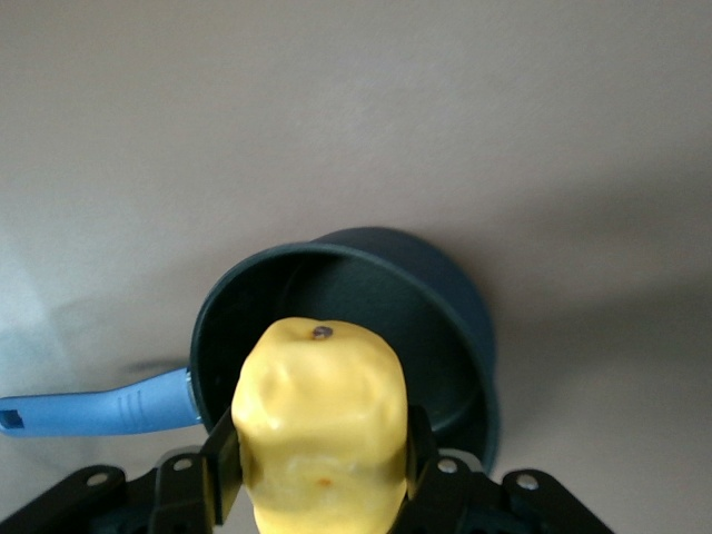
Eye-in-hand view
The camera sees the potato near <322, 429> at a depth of 12.1 cm.
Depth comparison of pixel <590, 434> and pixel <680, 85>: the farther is pixel <590, 434>.
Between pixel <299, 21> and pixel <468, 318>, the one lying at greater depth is pixel <299, 21>.
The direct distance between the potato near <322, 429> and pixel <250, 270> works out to 12.2 cm.
